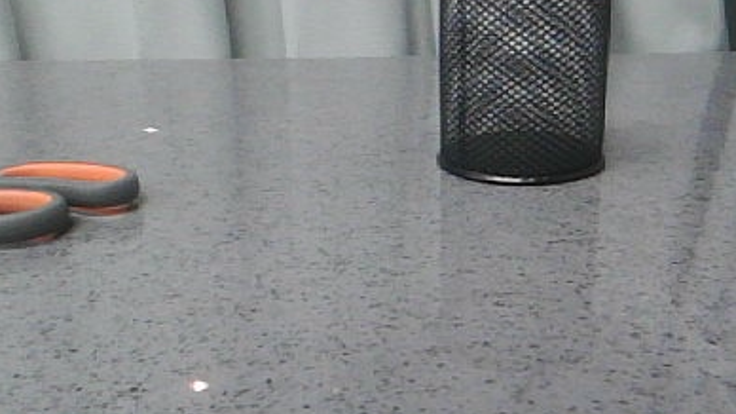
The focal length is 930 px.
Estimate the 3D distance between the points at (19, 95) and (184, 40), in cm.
13.8
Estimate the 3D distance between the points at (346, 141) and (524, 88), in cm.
34.0
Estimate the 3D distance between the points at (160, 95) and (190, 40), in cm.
4.8
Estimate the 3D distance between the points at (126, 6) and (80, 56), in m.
0.054
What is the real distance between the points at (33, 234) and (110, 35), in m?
0.426
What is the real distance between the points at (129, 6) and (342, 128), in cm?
19.1
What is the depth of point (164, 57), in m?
0.703
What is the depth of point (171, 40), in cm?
69.7
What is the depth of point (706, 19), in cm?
73.3
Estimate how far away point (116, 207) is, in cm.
39.0
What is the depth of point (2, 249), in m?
0.361
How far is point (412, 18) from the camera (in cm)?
74.7
